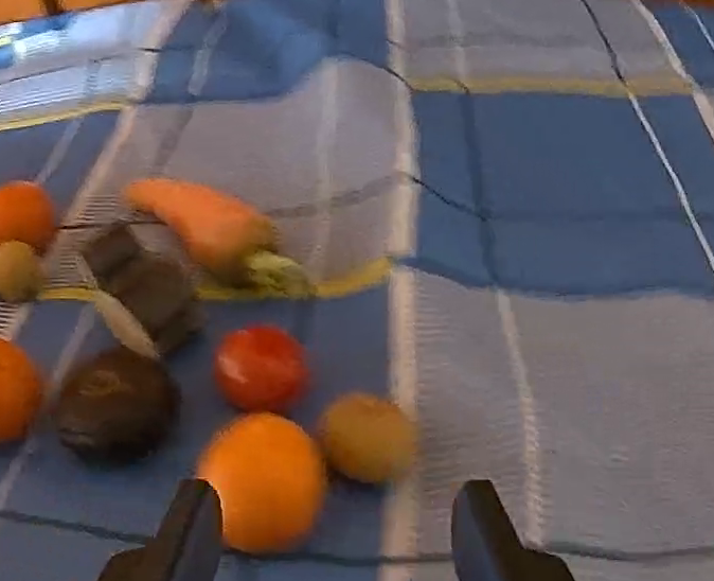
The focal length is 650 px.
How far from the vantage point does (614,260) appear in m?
0.246

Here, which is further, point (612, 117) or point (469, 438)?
point (612, 117)

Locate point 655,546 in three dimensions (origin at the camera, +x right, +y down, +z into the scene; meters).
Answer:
(0.084, 0.071, 0.159)

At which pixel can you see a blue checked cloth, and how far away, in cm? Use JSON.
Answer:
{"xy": [666, 241], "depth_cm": 25.0}

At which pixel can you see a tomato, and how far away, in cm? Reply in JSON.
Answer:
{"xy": [260, 367], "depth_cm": 20.1}

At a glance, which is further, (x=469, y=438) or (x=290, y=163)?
(x=290, y=163)

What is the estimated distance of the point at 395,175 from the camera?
267 millimetres

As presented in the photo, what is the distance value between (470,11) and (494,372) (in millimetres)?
283

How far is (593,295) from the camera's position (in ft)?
0.763

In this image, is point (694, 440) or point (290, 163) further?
point (290, 163)

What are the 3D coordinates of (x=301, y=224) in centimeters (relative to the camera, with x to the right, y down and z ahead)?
(-2.4, -2.8, 27.6)

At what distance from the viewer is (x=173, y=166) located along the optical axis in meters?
0.322

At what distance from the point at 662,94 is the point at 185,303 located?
277 millimetres

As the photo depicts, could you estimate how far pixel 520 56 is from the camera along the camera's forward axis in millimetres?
358

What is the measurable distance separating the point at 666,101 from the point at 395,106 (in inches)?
6.05

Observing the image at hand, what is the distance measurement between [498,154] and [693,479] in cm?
17.9

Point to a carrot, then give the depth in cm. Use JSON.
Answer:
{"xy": [204, 215], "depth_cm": 25.4}

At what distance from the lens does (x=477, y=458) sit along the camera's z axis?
0.180 m

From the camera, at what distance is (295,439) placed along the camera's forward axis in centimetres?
17.6

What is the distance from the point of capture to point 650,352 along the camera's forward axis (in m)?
0.210
